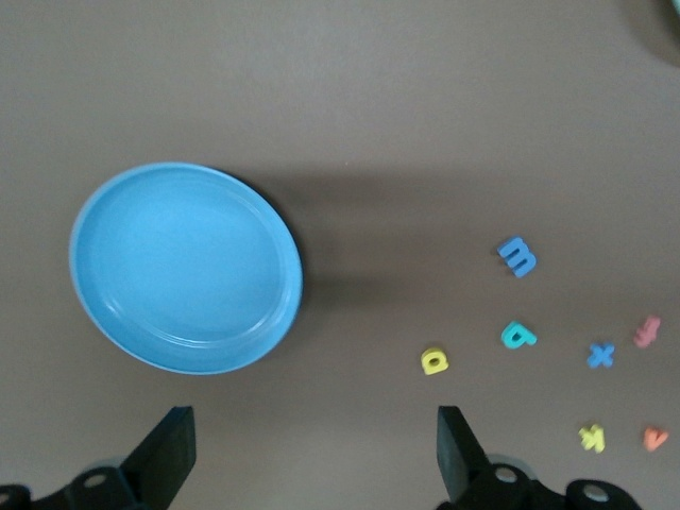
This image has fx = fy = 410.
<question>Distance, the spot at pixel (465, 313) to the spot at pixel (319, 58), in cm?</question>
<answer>27.0 centimeters</answer>
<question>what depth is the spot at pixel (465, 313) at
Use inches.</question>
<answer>16.2 inches</answer>
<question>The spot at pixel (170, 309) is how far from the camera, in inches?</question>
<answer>15.3 inches</answer>
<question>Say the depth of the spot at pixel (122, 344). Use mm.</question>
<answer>379 millimeters</answer>
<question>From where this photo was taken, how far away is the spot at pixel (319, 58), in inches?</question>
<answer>12.9 inches</answer>
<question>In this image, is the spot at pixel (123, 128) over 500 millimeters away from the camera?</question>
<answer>No</answer>
